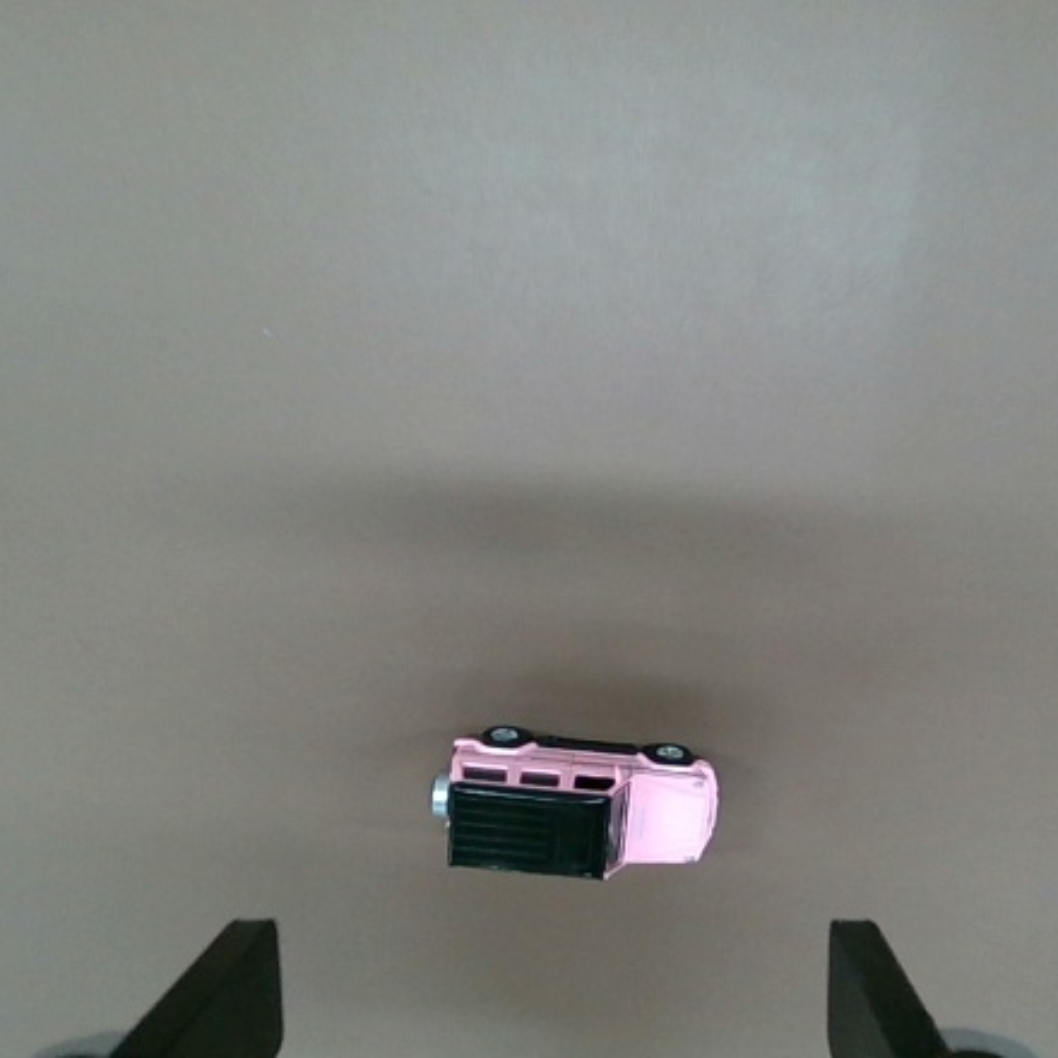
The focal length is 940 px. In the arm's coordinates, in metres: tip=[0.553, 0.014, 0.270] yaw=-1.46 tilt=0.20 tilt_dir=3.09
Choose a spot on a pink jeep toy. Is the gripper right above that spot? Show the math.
Pink jeep toy: at (568, 806)
Where the gripper would land: (612, 547)
Error right in the image ≈ -0.020 m
Error up in the image ≈ -0.104 m
Image right, in the arm's axes = (cos(yaw), sin(yaw)) = (cos(-1.46), sin(-1.46)) = (0.111, -0.994)
Image up, in the arm's axes = (-sin(yaw), cos(yaw)) = (0.994, 0.111)
Move = error right × image right + error up × image up = -0.020 × (0.111, -0.994) + (-0.104) × (0.994, 0.111) = (-0.106, 0.008) m
Target = tip + move = (0.553, 0.014) + (-0.106, 0.008) = (0.447, 0.022) m
Distance to move = √((-0.106)² + 0.008²) = 0.106 m
Lined up (within 0.02 m)? 0.106 ≥ 0.02, so no
